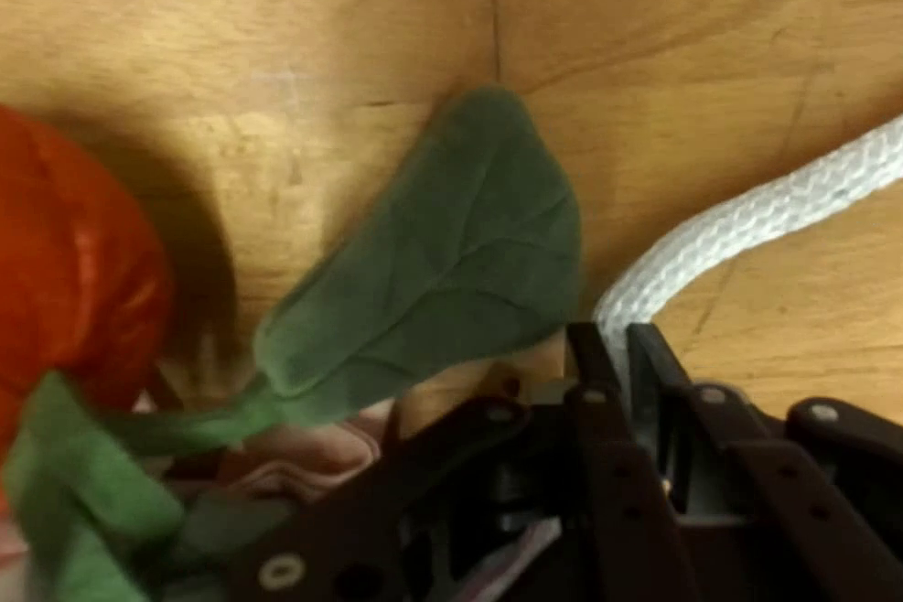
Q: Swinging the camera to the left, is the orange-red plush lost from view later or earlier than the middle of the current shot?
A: Later.
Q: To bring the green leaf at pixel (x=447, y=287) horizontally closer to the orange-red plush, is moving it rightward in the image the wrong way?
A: Yes.
